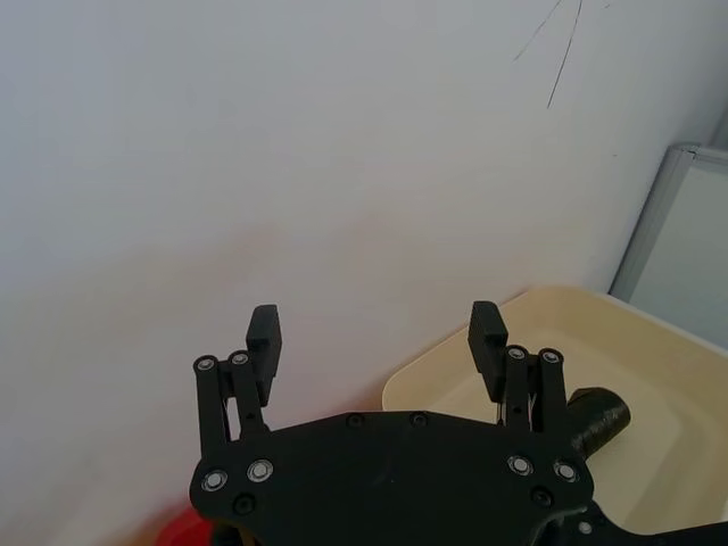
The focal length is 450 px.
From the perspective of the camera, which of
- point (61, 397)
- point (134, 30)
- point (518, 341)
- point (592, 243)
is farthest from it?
point (592, 243)

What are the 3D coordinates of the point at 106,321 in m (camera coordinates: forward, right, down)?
(0.230, -0.133, 0.022)

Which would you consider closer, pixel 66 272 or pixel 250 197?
pixel 66 272

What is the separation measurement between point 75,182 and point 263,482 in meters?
0.164

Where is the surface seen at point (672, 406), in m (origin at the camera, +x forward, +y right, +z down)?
(0.498, 0.346, 0.144)

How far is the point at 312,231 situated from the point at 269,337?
0.147m

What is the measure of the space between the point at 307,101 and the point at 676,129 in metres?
0.704

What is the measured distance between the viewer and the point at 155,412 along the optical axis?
275 mm

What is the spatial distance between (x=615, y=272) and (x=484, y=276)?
48.8 cm

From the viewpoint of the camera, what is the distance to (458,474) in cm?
10.0

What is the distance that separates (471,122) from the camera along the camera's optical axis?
353 mm

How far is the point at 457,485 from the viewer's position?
3.83 inches

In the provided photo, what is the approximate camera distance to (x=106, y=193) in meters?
0.203

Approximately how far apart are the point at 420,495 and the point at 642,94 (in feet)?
2.062

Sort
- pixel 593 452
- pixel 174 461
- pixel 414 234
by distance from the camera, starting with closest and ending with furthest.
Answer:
pixel 174 461 < pixel 414 234 < pixel 593 452

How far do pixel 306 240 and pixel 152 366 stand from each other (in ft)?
0.392

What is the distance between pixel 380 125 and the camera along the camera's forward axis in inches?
11.54

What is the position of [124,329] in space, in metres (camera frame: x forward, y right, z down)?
(0.238, -0.128, 0.027)

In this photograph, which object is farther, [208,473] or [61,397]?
[61,397]

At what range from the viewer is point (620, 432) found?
1.540 ft

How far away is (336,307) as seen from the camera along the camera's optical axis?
34.4 centimetres

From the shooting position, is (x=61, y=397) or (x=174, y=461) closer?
(x=61, y=397)

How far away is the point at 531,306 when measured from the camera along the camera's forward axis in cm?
56.8
